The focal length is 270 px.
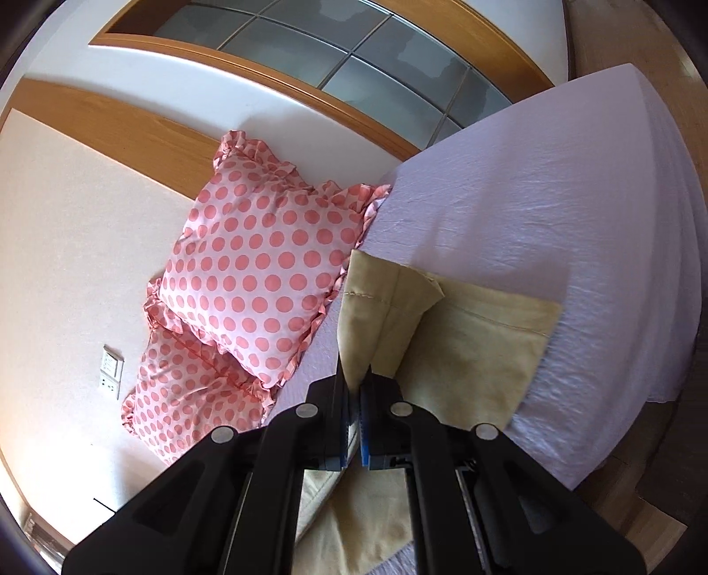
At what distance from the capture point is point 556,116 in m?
0.119

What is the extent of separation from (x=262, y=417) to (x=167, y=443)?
0.320 m

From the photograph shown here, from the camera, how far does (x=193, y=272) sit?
0.422 m

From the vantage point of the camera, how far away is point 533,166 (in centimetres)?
13.4

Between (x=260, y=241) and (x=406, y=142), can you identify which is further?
(x=406, y=142)

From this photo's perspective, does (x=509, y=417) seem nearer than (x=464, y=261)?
Yes

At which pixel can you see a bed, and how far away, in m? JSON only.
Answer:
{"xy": [553, 212], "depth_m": 0.109}

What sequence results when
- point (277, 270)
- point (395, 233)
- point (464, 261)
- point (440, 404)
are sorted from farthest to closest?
point (277, 270) → point (395, 233) → point (464, 261) → point (440, 404)

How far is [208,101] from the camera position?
0.447m

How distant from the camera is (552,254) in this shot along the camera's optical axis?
10.2 cm

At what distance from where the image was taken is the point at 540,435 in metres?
0.070

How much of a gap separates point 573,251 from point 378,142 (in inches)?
20.63

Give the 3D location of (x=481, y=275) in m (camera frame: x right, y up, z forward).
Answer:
(0.073, 0.007, 0.146)

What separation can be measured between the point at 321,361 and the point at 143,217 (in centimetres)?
54.7

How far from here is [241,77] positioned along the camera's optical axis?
17.63 inches

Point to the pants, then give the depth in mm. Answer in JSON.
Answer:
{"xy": [478, 336], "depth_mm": 127}

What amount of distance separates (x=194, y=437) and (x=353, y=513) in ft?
1.709

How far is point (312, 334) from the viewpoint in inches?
16.29

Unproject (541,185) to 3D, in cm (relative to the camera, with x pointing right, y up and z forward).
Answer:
(10.8, 5.9, 12.2)
